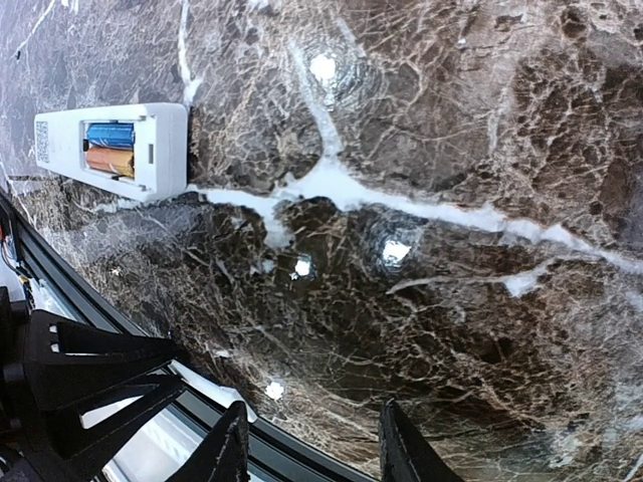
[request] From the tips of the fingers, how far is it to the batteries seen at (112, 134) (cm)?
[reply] 12.5 cm
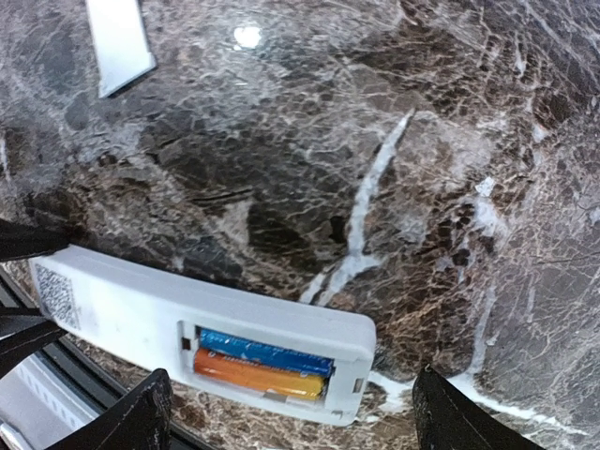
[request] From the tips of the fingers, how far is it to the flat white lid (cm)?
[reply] 13.7 cm
